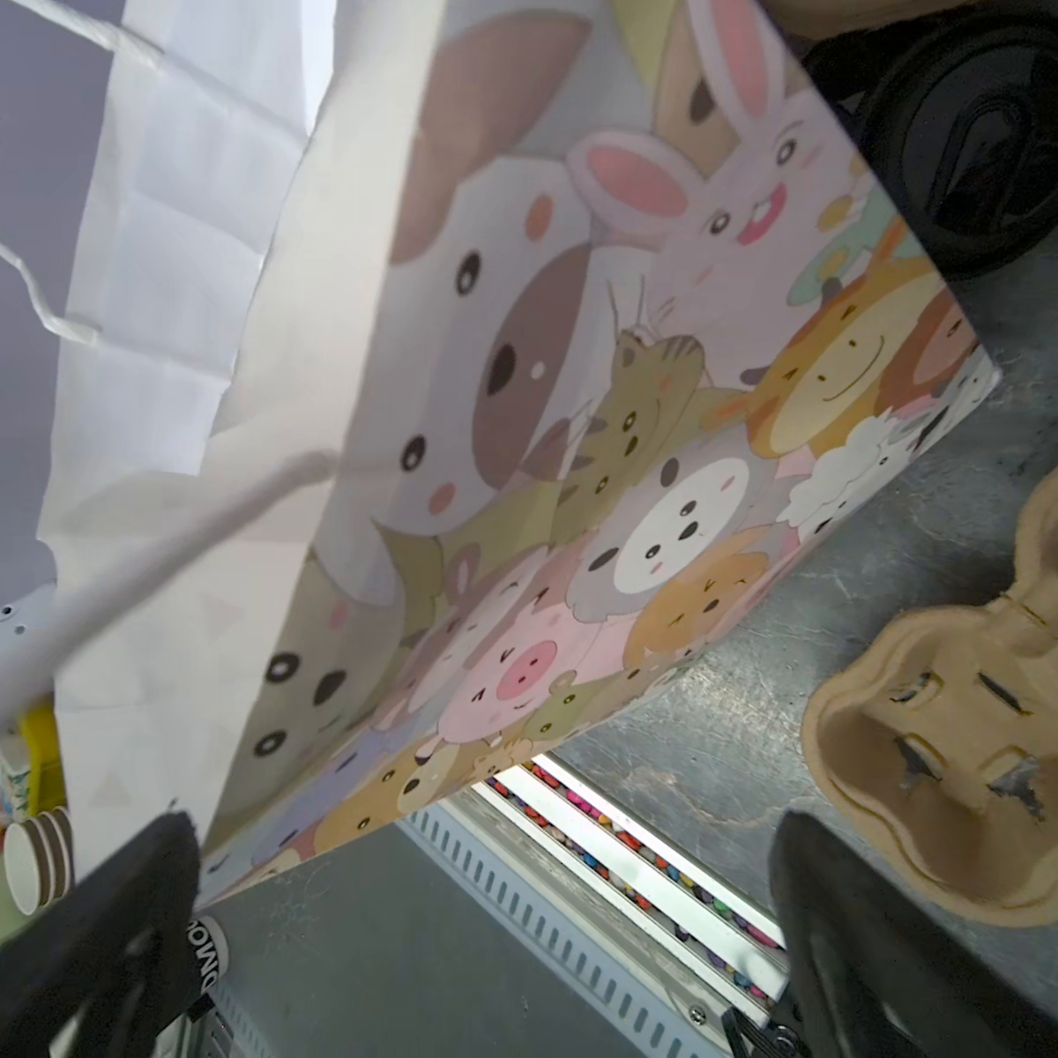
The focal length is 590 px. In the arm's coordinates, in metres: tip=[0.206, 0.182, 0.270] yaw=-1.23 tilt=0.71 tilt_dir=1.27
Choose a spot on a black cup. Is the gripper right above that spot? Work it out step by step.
Black cup: pixel (972, 146)
Going straight down, the gripper lands at: (733, 620)
Offset right in the image ≈ 0.072 m
Offset up in the image ≈ 0.171 m
Image right, in the arm's axes = (cos(yaw), sin(yaw)) = (cos(-1.23), sin(-1.23)) = (0.334, -0.942)
Image up, in the arm's axes = (-sin(yaw), cos(yaw)) = (0.942, 0.334)
Move = offset right × image right + offset up × image up = 0.072 × (0.334, -0.942) + 0.171 × (0.942, 0.334) = (0.185, -0.011) m
Target = tip + move = (0.206, 0.182) + (0.185, -0.011) = (0.391, 0.171) m
Length of the move = √(0.185² + (-0.011)²) = 0.185 m
Lined up (within 0.02 m)? 0.185 ≥ 0.02, so no
